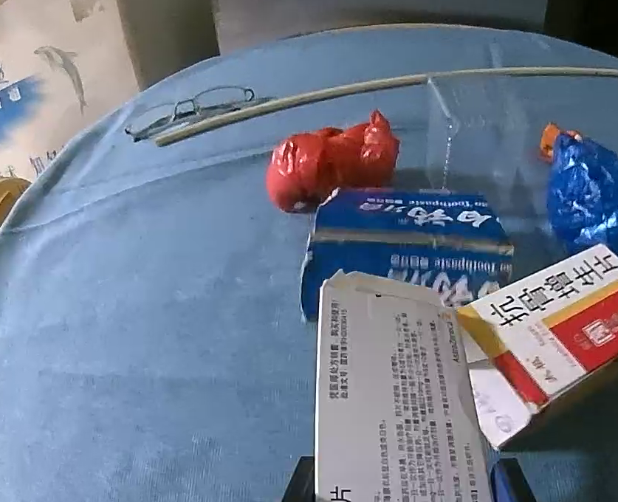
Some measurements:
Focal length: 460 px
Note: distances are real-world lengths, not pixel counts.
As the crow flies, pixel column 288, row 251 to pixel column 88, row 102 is 38.6 in.
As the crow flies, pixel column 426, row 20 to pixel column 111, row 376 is 28.4 in.
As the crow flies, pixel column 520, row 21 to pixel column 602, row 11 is 22.4 in.
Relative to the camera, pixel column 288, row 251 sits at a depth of 10.3 in.
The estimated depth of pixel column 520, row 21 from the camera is 25.5 in.
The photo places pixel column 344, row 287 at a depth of 5.6 in.
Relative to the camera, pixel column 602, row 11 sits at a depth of 36.6 in.
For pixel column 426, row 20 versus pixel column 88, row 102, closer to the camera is pixel column 426, row 20.
